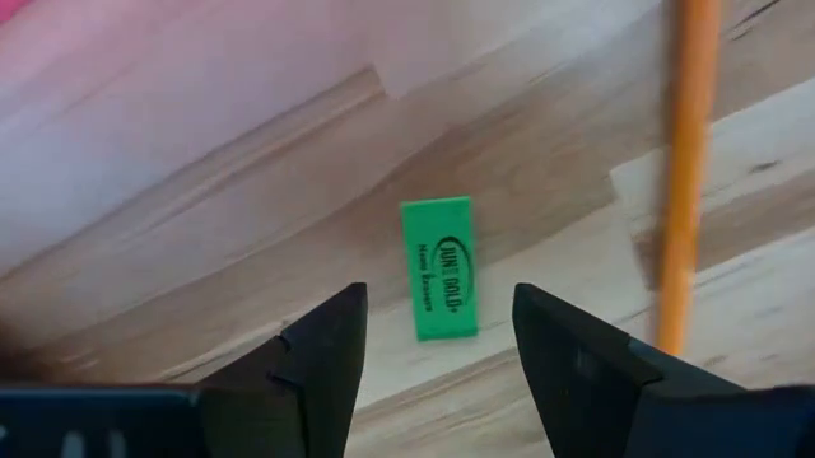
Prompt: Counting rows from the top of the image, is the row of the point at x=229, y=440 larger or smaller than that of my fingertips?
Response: larger

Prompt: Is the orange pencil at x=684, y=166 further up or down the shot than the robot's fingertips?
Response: up

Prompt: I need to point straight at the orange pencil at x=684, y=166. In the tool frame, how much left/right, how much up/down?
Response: right by 6.9 cm, up by 3.3 cm

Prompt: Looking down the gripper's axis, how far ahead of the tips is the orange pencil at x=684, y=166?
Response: approximately 2.2 cm

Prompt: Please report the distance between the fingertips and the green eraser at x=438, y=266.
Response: approximately 2.2 cm

